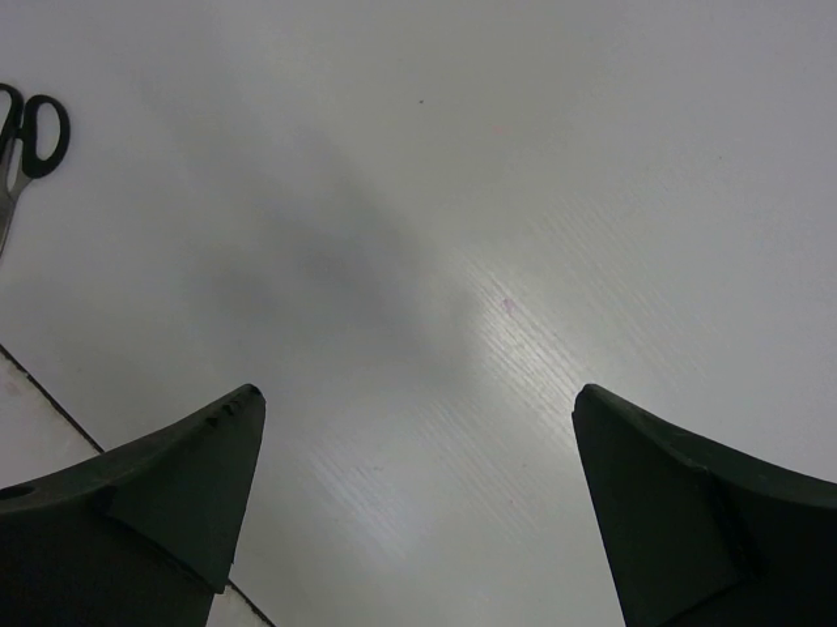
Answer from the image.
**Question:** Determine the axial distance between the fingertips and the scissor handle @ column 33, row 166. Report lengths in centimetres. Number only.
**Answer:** 20.4

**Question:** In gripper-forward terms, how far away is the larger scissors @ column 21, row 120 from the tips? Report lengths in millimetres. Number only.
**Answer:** 223

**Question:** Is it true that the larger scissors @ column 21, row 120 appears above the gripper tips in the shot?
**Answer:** yes

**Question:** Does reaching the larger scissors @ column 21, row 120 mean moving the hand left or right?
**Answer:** left

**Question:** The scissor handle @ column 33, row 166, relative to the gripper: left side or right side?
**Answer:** left

